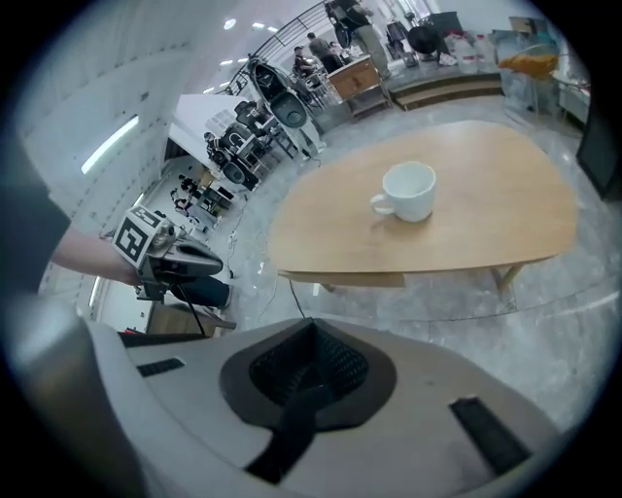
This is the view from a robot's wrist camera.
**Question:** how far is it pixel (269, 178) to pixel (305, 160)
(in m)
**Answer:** 1.03

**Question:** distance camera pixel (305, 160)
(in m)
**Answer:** 2.22

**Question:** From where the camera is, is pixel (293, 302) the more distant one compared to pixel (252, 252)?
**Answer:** No.

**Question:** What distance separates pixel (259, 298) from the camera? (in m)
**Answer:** 1.30

